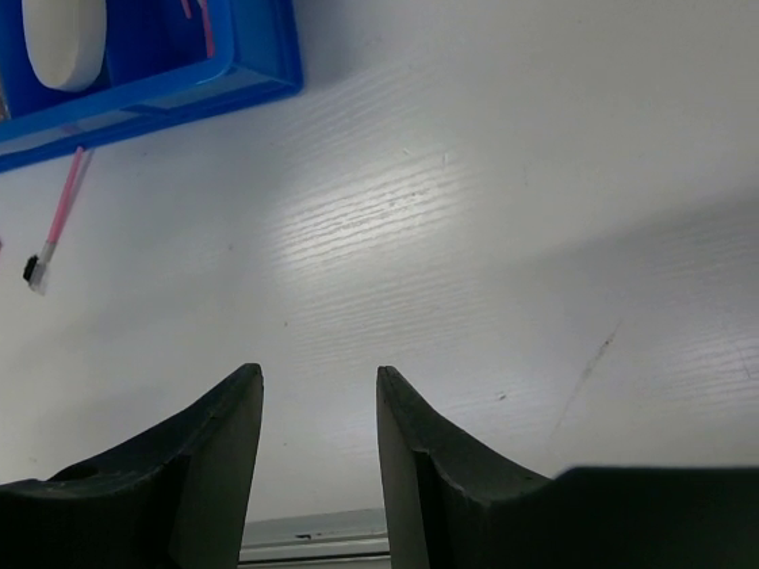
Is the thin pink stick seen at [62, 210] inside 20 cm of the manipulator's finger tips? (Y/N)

N

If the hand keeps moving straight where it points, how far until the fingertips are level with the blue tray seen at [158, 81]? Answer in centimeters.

15.7 cm

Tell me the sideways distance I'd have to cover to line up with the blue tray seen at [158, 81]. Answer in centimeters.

left 7.9 cm

